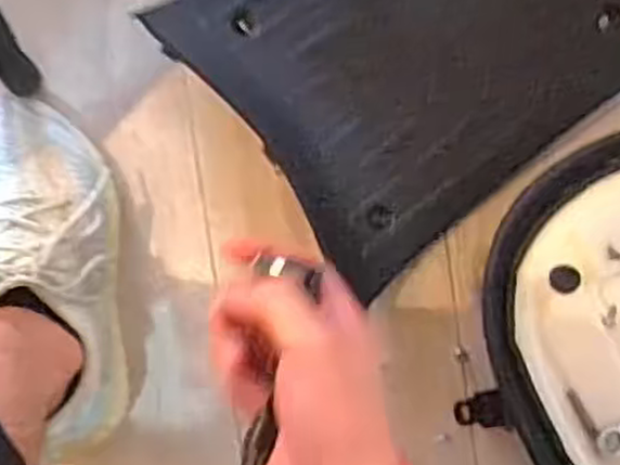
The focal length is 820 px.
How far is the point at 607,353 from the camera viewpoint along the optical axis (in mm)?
658

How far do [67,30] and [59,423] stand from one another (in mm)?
309

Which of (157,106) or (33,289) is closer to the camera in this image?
(33,289)

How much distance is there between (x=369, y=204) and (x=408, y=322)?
0.114 m

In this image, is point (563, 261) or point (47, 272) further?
point (563, 261)

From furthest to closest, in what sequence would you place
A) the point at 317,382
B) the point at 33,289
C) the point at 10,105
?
1. the point at 10,105
2. the point at 33,289
3. the point at 317,382

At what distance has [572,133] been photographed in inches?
27.31

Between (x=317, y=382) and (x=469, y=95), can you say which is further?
(x=469, y=95)

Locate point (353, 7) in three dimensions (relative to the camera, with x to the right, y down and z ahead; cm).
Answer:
(3.4, -17.9, 65.2)

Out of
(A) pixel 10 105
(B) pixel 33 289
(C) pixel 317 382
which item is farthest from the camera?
(A) pixel 10 105

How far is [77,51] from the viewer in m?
0.656

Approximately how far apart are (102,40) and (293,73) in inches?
6.20

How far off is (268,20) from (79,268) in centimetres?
24.5

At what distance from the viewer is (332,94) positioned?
662 mm

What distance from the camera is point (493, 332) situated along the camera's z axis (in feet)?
2.141

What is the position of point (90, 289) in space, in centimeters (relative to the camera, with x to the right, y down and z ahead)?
(-16.7, 4.4, 61.6)

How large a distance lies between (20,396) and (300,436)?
0.191m

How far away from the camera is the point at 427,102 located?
66.2 cm

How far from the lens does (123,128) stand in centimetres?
66.3

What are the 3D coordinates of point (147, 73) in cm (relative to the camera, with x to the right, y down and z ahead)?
(-13.2, -13.0, 66.0)

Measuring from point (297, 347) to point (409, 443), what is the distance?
0.410m

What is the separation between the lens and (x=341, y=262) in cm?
68.0

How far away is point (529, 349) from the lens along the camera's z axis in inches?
25.31
